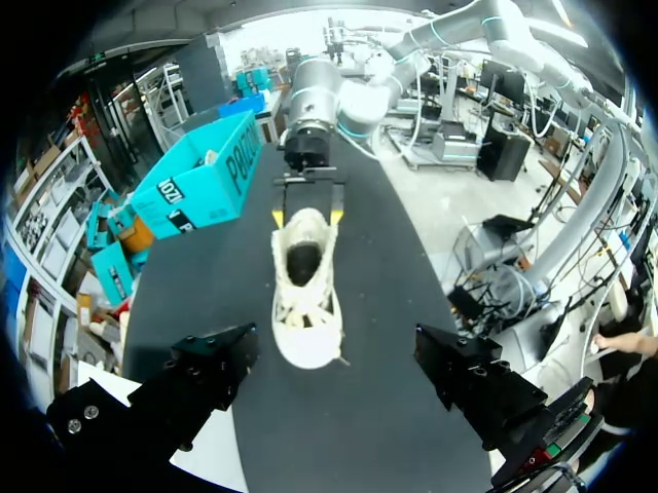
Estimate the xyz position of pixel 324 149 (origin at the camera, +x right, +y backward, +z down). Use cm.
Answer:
(-1.8, -35.3, -18.1)

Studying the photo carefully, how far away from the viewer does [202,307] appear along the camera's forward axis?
33.4 cm

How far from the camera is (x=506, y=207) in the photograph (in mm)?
1530

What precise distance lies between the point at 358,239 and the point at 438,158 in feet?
6.074

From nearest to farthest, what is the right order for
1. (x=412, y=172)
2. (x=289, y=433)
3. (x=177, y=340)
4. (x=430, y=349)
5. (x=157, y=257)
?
(x=430, y=349) < (x=289, y=433) < (x=177, y=340) < (x=157, y=257) < (x=412, y=172)

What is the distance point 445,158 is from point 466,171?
0.360m

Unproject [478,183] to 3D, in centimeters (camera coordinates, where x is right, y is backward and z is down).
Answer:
(142.4, -173.7, -68.4)

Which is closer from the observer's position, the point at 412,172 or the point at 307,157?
the point at 307,157

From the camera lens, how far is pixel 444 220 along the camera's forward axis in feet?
4.724

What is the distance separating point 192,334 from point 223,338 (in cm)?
32.1

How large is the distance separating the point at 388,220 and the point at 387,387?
0.316 metres

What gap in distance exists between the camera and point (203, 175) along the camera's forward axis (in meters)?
0.355

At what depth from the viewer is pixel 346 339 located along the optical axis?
0.299m

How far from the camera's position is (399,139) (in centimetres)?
209.5

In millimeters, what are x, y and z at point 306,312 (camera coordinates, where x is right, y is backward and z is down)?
(-34, -258, 74)

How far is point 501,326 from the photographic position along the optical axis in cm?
76.7

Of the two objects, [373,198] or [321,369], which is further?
[373,198]

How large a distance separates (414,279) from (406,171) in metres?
1.763

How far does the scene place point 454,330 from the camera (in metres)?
0.294

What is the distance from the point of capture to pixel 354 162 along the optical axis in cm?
58.0

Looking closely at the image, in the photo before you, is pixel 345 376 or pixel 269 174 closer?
pixel 345 376

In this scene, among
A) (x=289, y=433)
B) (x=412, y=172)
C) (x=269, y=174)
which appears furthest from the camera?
(x=412, y=172)

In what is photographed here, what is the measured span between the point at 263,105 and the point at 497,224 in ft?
5.196
